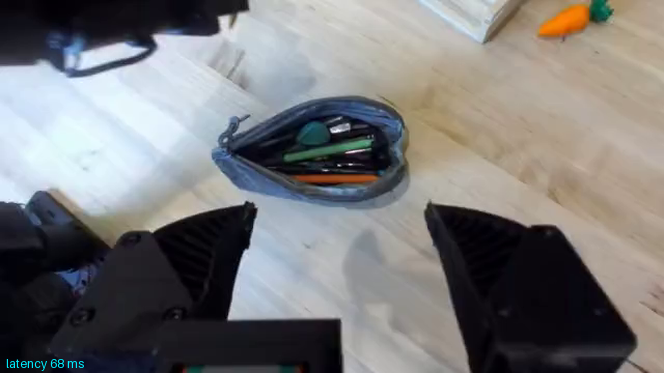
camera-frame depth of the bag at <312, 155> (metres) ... 0.464
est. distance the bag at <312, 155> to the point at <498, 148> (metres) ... 0.225
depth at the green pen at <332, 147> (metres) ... 0.463
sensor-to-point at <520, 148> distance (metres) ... 0.454
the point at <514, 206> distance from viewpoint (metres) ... 0.447
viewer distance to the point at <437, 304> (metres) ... 0.449
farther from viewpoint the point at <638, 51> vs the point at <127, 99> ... point at <127, 99>
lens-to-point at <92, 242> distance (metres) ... 0.541
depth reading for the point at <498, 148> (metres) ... 0.459
